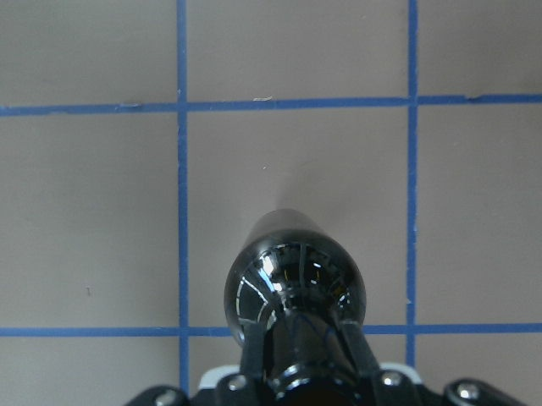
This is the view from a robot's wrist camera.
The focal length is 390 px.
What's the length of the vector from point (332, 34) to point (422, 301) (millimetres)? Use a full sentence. The distance from point (332, 34) to point (422, 301) is 296mm.
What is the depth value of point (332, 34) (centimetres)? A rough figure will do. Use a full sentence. The distance between the lens and point (332, 34) is 41cm.
